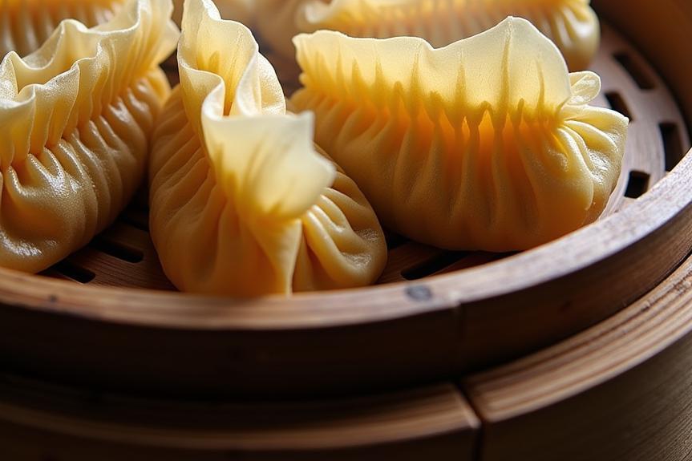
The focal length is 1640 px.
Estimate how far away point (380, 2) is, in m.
0.449
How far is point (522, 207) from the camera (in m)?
0.395
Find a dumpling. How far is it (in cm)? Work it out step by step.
Location: (463, 132)
Edges: (299, 90), (617, 177)
Apparent span = √((617 − 299)² + (177 − 90)²) = 330 px
Physical span ≈ 8.0 cm
Distance from the camera = focal length × physical span / apparent span = 1640 × 8.0 / 330 = 39.8 cm
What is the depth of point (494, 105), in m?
0.394
